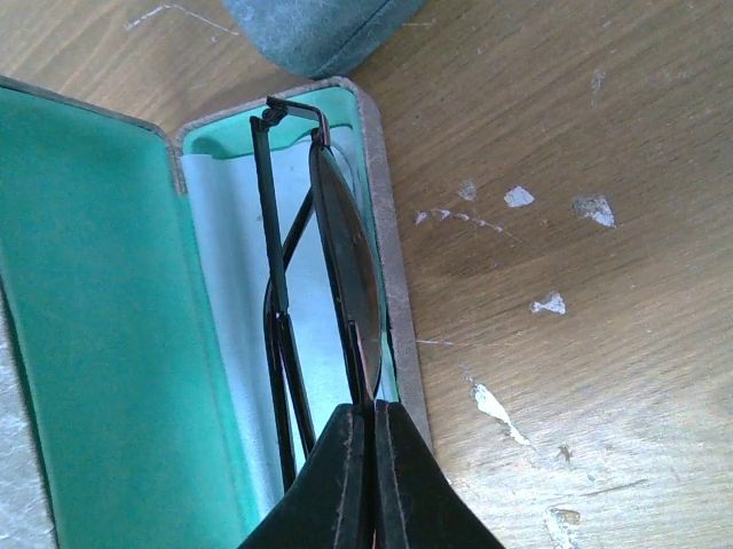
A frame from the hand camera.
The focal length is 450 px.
A straight line from the spot at (546, 73) to the open case seen at (103, 297) would be 13 centimetres long.
Looking through the camera, the open case seen at (103, 297) is about 11 centimetres away.
The closed blue-grey case seen at (309, 29) is at a depth of 11 centimetres.
Of the spot at (101, 122) and the spot at (384, 143), the camera is farther from the spot at (384, 143).
From the look of it, the spot at (546, 73) is 12 centimetres from the camera.
From the lens, the spot at (533, 57) is about 12 centimetres away.
In camera coordinates, the spot at (636, 459) has a depth of 12 centimetres.
